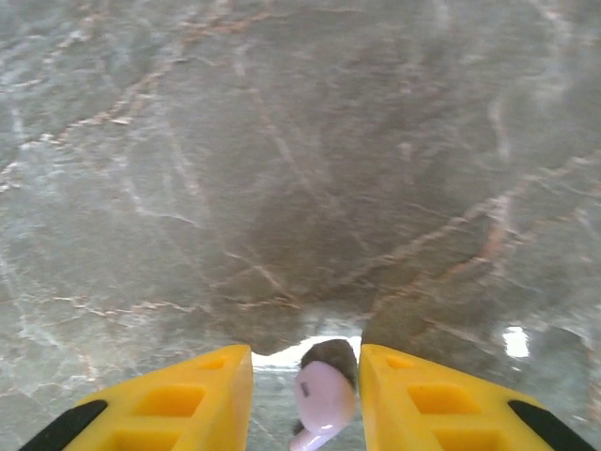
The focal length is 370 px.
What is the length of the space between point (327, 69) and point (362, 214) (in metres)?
0.031

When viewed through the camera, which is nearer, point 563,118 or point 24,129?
point 563,118

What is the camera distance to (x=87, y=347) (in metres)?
0.111

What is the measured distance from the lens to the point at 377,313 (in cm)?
8.8

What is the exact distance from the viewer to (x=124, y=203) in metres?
0.093

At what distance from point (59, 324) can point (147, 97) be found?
76 millimetres

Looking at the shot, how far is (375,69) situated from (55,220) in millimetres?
90

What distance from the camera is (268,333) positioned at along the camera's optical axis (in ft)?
0.316

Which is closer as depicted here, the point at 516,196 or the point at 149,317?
the point at 516,196

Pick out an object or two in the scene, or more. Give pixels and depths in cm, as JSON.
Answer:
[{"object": "lilac earbud", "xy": [326, 395], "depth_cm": 9.0}]

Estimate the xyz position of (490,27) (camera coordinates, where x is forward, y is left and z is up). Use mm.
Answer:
(66, -34, 35)

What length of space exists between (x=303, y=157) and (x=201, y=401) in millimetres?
52

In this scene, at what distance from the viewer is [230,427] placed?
70mm

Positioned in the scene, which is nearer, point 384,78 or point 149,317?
point 384,78

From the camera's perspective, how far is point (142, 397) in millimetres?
65

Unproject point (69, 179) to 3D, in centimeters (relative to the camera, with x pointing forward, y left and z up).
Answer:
(9.4, 6.0, 1.1)

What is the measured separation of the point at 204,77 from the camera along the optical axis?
3.11 inches

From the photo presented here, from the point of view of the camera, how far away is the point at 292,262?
89 mm
